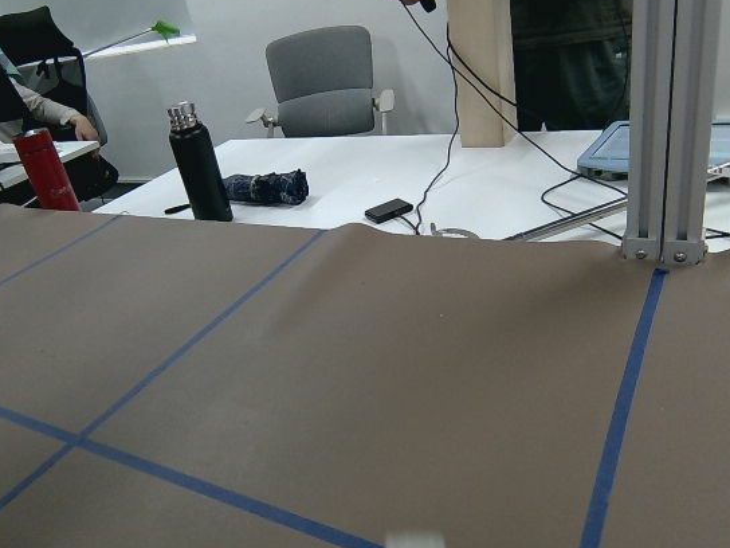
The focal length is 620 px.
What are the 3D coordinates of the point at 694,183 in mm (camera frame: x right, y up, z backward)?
(285, 78, -540)

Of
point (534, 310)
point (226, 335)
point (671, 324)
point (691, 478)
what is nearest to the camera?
point (691, 478)

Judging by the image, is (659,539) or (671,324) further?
(671,324)

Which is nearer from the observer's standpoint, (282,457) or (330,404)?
(282,457)

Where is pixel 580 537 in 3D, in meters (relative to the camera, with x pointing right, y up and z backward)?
(0.124, -0.152, -0.356)

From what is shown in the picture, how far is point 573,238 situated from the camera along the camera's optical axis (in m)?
0.864

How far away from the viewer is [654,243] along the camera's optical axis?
1.902 ft

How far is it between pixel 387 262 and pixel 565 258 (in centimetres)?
19.0

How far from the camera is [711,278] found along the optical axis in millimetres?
554

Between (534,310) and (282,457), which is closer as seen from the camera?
(282,457)

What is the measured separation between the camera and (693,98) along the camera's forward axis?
19.99 inches

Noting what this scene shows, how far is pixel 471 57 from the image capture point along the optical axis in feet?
4.000

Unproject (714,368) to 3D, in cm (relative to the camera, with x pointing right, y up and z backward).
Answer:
(25.6, -6.9, -45.7)

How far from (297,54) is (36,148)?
1741 mm

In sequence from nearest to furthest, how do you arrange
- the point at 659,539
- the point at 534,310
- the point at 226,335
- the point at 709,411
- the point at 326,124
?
1. the point at 659,539
2. the point at 709,411
3. the point at 534,310
4. the point at 226,335
5. the point at 326,124

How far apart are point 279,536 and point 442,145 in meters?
1.088

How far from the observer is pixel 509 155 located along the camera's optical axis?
1.232m

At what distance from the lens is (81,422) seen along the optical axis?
0.539 m

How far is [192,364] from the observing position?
1.929ft

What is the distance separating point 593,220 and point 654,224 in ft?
0.990

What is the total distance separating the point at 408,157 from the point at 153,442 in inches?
37.51

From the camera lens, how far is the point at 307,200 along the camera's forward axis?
3.980 feet

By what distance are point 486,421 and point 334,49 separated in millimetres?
2443
